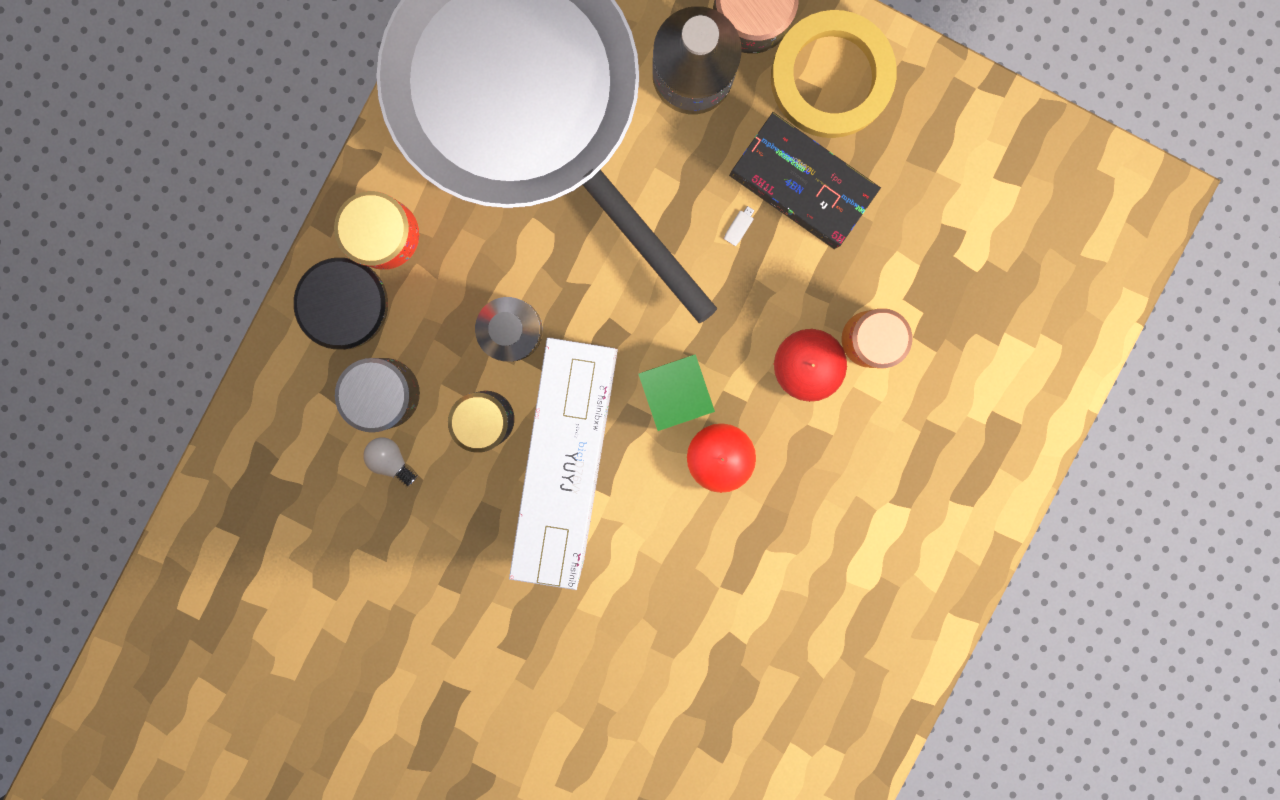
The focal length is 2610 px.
Distance of the can located at 376,230 from the lens? Answer: approx. 231 centimetres
How far off is the bulb located at 387,460 from whoever took this picture? Answer: approx. 240 centimetres
How far does the can located at 376,230 sit from the bulb located at 387,460? Answer: approx. 23 centimetres
Okay, pixel 474,134 versus pixel 1029,780: which one's closer to the camera? Answer: pixel 474,134
In this picture, how far from the camera is the bottle located at 508,329? Answer: approx. 231 centimetres
